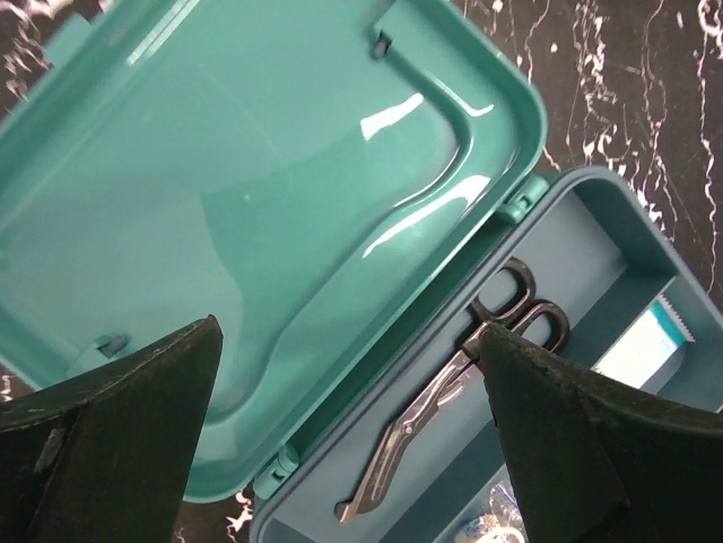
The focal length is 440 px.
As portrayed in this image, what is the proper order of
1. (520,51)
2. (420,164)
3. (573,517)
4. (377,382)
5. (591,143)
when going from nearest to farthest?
(573,517)
(377,382)
(420,164)
(520,51)
(591,143)

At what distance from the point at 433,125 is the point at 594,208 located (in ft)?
0.27

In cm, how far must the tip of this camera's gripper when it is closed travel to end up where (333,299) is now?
3.9

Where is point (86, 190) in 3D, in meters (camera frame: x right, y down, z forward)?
(-0.115, -0.036, 0.189)

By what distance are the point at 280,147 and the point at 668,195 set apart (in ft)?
1.02

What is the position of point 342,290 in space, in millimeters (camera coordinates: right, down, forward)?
(-4, 7, 187)

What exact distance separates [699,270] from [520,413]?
0.35 meters

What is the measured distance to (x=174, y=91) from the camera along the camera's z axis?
18.7cm

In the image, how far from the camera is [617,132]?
31.5 centimetres

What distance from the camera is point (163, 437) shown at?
107mm

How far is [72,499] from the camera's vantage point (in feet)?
0.24

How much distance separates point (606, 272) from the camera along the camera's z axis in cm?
21.5

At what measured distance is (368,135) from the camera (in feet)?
0.64

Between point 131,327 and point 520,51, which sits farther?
point 520,51

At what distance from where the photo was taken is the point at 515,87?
0.588 feet

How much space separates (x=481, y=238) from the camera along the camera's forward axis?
18.2 centimetres

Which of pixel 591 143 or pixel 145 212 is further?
pixel 591 143

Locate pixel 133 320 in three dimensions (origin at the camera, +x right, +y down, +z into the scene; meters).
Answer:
(-0.095, 0.020, 0.191)

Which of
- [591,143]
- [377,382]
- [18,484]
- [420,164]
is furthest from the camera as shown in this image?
[591,143]

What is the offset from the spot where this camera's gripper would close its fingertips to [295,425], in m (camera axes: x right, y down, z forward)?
(-0.021, 0.040, 0.024)

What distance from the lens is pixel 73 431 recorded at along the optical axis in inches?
2.89

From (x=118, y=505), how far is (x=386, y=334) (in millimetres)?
117

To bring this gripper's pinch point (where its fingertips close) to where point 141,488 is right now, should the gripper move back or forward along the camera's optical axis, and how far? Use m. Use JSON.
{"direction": "back", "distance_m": 0.053}

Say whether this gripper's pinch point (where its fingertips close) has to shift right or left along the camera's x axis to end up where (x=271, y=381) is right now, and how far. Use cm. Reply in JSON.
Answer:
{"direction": "left", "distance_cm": 3.2}

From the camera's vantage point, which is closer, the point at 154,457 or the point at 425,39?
the point at 154,457

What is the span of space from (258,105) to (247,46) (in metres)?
0.02

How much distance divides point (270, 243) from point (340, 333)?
0.167 ft
